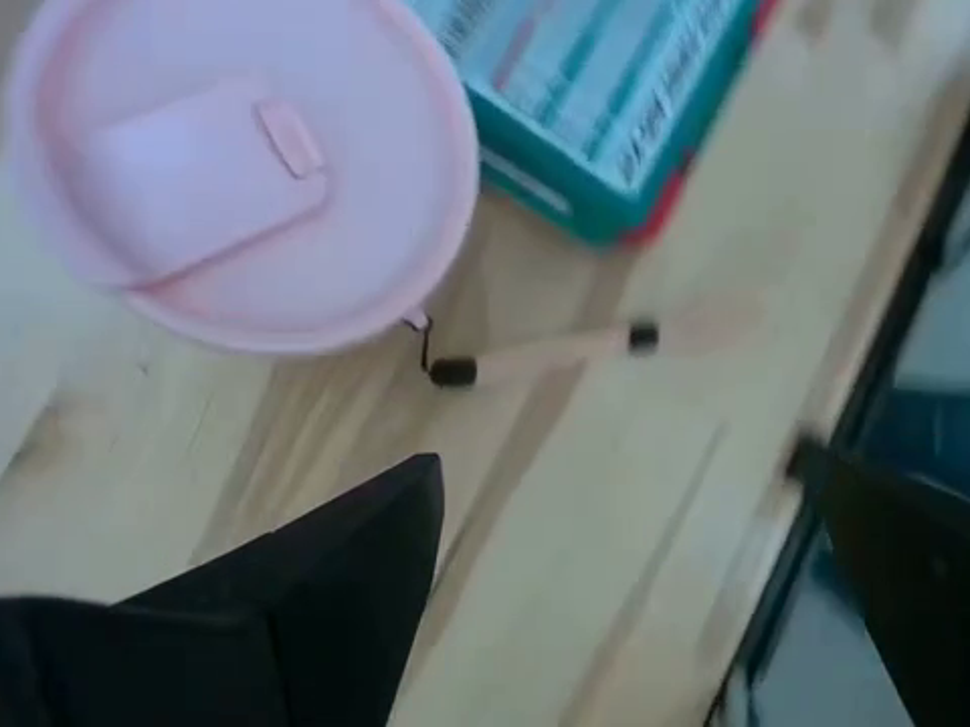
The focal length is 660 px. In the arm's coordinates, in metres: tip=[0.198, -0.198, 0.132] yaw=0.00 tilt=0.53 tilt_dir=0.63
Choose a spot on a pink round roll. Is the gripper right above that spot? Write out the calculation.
Pink round roll: pixel (251, 172)
Spot straight below the gripper: (439, 407)
Error right in the image: about -0.058 m
Error up in the image: about 0.060 m
Image right, in the arm's axes = (cos(yaw), sin(yaw)) = (cos(0.00), sin(0.00)) = (1.000, 0.000)
Image up, in the arm's axes = (-sin(yaw), cos(yaw)) = (0.000, 1.000)
Move = error right * image right + error up * image up = -0.058 * (1.000, 0.000) + 0.060 * (0.000, 1.000) = (-0.058, 0.060) m
Goal = tip + move = (0.198, -0.198) + (-0.058, 0.060) = (0.140, -0.138) m
Length of the move = sqrt((-0.058)^2 + 0.060^2) = 0.083 m
Lined up (within 0.02 m)? 0.083 >= 0.02, so no
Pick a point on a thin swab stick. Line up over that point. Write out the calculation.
Thin swab stick: pixel (536, 356)
Spot straight below the gripper: (439, 407)
Error right in the image: about 0.038 m
Error up in the image: about 0.018 m
Image right, in the arm's axes = (cos(yaw), sin(yaw)) = (cos(0.00), sin(0.00)) = (1.000, 0.000)
Image up, in the arm's axes = (-sin(yaw), cos(yaw)) = (0.000, 1.000)
Move = error right * image right + error up * image up = 0.038 * (1.000, 0.000) + 0.018 * (0.000, 1.000) = (0.038, 0.018) m
Goal = tip + move = (0.198, -0.198) + (0.038, 0.018) = (0.236, -0.180) m
Length of the move = sqrt(0.038^2 + 0.018^2) = 0.042 m
Lined up already (within 0.02 m)? 0.042 >= 0.02, so no
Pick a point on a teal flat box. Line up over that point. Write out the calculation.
Teal flat box: pixel (597, 93)
Spot straight below the gripper: (439, 407)
Error right in the image: about 0.040 m
Error up in the image: about 0.102 m
Image right, in the arm's axes = (cos(yaw), sin(yaw)) = (cos(0.00), sin(0.00)) = (1.000, 0.000)
Image up, in the arm's axes = (-sin(yaw), cos(yaw)) = (0.000, 1.000)
Move = error right * image right + error up * image up = 0.040 * (1.000, 0.000) + 0.102 * (0.000, 1.000) = (0.040, 0.102) m
Goal = tip + move = (0.198, -0.198) + (0.040, 0.102) = (0.238, -0.096) m
Length of the move = sqrt(0.040^2 + 0.102^2) = 0.110 m
Lined up already (within 0.02 m)? 0.110 >= 0.02, so no
